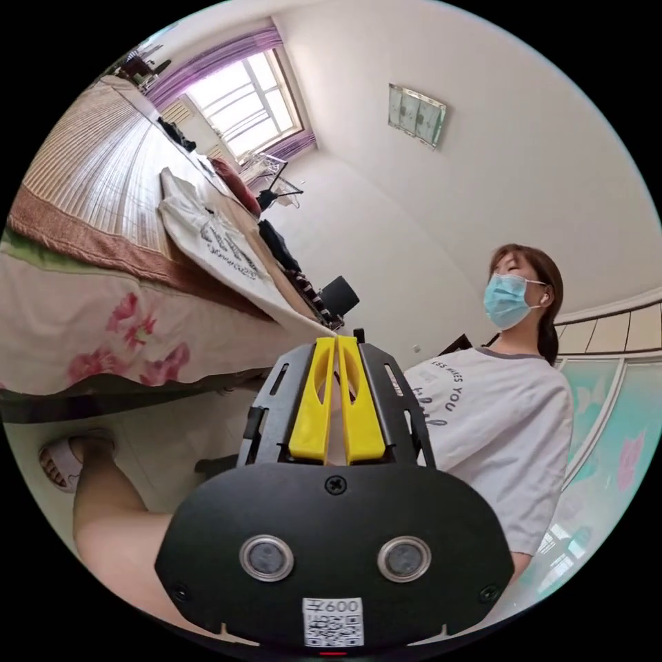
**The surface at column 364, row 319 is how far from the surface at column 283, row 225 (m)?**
Approximately 2.55 metres.

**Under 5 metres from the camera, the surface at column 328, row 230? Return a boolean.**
True

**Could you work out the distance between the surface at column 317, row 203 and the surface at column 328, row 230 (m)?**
roughly 0.72 metres

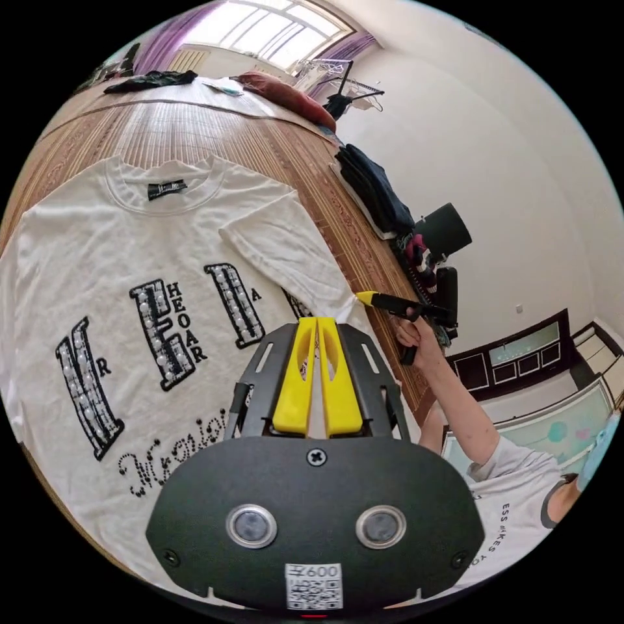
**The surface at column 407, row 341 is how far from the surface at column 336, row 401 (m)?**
Approximately 0.37 metres.

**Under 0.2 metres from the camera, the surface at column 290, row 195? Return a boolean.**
False

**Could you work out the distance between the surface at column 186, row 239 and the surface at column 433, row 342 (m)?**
roughly 0.48 metres

